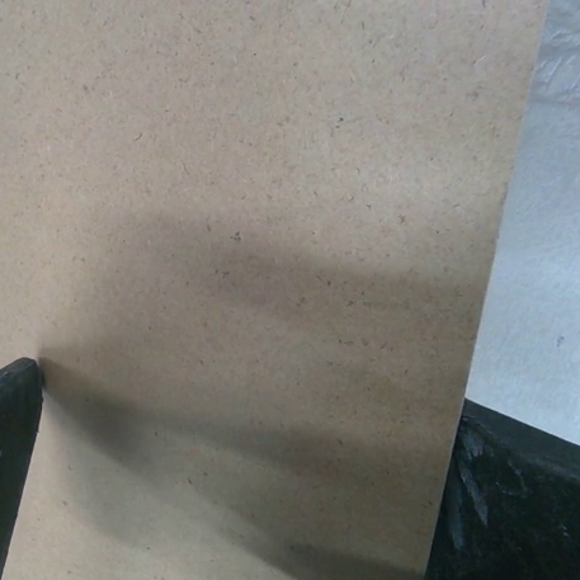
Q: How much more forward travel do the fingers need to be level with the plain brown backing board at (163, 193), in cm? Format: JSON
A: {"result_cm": 1.4}
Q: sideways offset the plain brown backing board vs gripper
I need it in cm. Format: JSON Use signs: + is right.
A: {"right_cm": -0.9}
